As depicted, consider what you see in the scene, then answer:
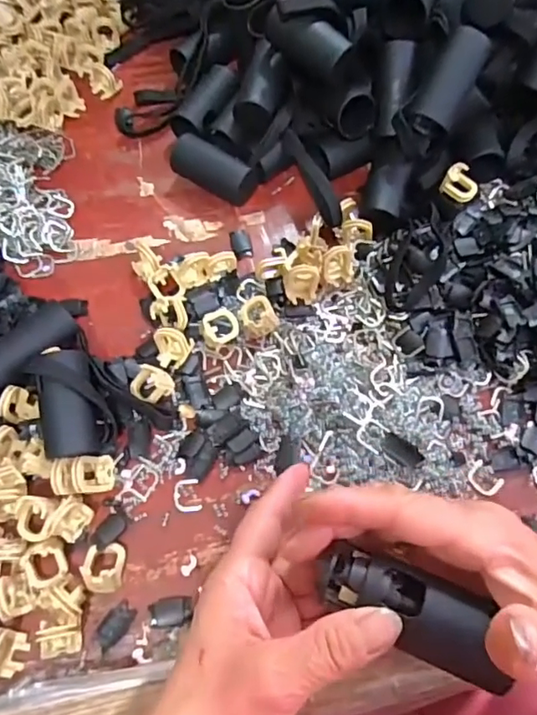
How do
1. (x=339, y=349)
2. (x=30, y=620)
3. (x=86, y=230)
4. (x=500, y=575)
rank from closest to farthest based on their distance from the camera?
1. (x=500, y=575)
2. (x=30, y=620)
3. (x=339, y=349)
4. (x=86, y=230)

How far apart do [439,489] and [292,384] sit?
0.110 metres

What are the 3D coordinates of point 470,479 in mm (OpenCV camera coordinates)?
(123, 75, 329)

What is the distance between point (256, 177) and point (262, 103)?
0.050 meters

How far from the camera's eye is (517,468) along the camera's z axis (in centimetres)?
33.4

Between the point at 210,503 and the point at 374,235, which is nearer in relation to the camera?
the point at 210,503

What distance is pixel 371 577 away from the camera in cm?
20.7

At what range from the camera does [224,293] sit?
372 mm

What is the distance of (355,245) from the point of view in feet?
1.267

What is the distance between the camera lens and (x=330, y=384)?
339 millimetres

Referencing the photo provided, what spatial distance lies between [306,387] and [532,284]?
17.0 cm

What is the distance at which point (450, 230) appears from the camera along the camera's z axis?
0.375 m

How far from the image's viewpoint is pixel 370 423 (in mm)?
330

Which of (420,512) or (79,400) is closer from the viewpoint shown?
(420,512)

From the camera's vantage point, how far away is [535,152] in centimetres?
40.4

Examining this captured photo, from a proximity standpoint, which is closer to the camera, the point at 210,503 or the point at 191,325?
the point at 210,503

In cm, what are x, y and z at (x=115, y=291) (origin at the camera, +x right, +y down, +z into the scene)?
(-10.8, -4.6, 37.9)

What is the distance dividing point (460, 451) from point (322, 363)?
0.101 meters

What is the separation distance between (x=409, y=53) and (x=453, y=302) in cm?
17.2

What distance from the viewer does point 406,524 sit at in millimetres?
202

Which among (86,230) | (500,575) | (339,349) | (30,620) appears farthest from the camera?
(86,230)

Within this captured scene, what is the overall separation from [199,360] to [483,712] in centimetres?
31.9

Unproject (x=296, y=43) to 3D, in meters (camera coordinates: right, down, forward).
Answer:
(0.019, -0.213, 0.366)
